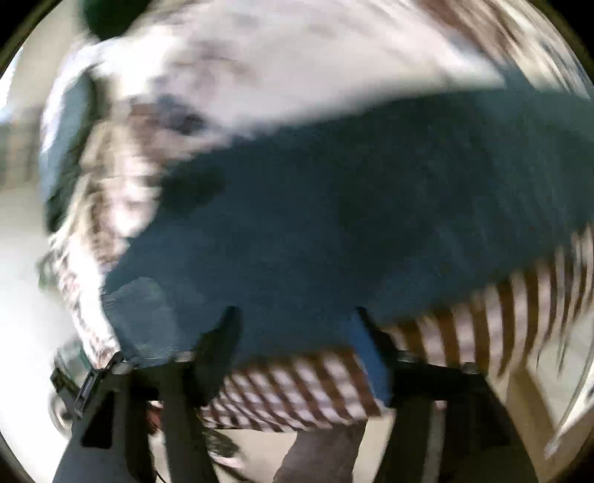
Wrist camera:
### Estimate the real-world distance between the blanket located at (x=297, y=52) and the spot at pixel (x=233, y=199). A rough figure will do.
~6 inches

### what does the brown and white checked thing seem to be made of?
it seems to be made of woven fabric.

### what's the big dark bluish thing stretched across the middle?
it's a large piece of dark blue-teal cloth, maybe a blanket or a garment.

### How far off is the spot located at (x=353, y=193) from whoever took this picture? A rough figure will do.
~7 inches

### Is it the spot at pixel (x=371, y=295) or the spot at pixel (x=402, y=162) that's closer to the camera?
the spot at pixel (x=402, y=162)

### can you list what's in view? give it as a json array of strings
["dark blue-teal cloth", "brown and white checked fabric", "patterned pale and brown fabric", "black gripper fingers"]

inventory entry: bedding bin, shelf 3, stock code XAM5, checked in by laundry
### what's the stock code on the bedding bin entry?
the stock code is XAM5.

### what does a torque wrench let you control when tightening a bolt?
how much torque you apply

